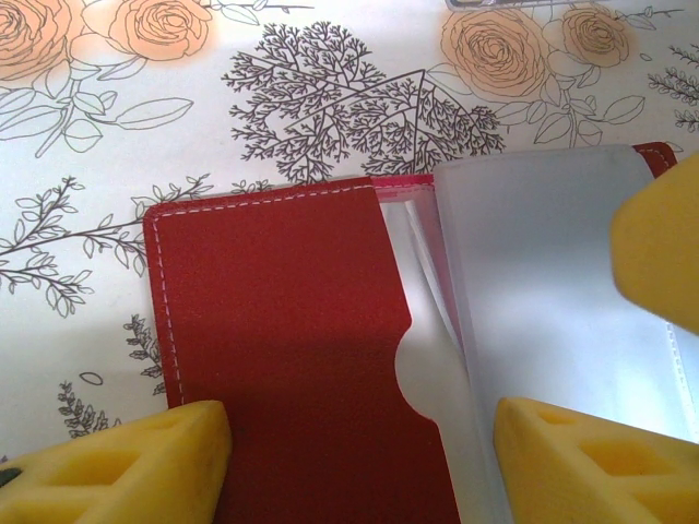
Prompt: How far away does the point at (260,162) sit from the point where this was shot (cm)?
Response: Estimated at 12 centimeters.

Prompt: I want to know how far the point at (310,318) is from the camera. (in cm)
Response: About 11 centimeters.

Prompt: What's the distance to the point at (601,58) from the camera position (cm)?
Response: The depth is 15 centimeters.

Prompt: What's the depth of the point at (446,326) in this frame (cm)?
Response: 11 centimeters, roughly.

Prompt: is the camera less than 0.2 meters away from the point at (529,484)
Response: Yes.

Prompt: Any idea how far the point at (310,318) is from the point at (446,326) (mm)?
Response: 36 millimeters

